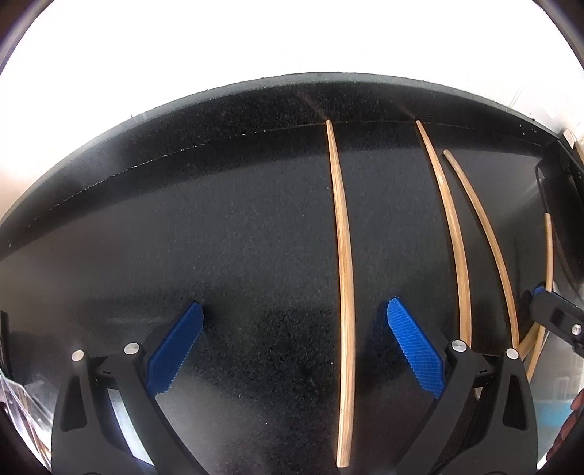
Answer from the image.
**Question:** Give me the depth of pixel <279, 369>.
**Answer:** 104 mm, roughly.

**Question:** how far away is pixel <332, 310> from the camera in this shot
**Answer:** Somewhere near 117 mm.

**Question:** What's the 3D distance pixel <279, 369> to pixel <100, 272>?
**Answer:** Close to 151 mm.

**Question:** What's the distance to pixel <100, 272> from the camera position?
**Answer:** I'd say 127 mm.

